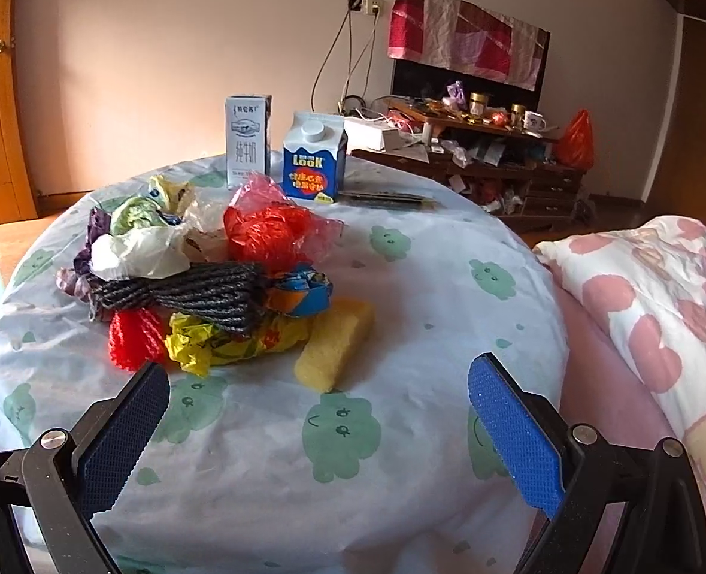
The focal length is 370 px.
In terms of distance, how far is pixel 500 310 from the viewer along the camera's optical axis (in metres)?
0.318

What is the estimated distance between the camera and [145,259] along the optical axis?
7.20 inches

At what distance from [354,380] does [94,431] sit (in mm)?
191

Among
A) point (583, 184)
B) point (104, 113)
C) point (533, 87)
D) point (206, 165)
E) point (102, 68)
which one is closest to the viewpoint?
point (206, 165)

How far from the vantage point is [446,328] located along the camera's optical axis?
0.976ft

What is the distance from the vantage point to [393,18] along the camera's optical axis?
134.8cm

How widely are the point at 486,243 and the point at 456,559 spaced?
0.336 meters

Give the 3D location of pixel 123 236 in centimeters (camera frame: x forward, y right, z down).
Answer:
(18.9, -13.7, -2.8)

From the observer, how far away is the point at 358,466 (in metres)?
0.187

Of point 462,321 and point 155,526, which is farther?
point 462,321

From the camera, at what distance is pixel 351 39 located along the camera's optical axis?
1503 mm

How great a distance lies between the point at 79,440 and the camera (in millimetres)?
61

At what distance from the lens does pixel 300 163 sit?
0.456 m

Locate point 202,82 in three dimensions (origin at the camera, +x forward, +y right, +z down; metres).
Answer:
(1.451, -0.697, -0.964)

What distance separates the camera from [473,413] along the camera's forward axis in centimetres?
22.3

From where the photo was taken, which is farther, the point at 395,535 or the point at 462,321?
the point at 462,321

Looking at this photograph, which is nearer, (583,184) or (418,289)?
(418,289)

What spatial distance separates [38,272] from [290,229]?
267mm

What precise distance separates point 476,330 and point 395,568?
0.645ft

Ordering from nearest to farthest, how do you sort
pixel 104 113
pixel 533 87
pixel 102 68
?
pixel 102 68, pixel 104 113, pixel 533 87

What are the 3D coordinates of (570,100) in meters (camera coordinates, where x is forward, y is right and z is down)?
(1.943, 1.510, -1.192)

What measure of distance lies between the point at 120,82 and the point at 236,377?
180.8 centimetres

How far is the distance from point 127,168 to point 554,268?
1.899 m
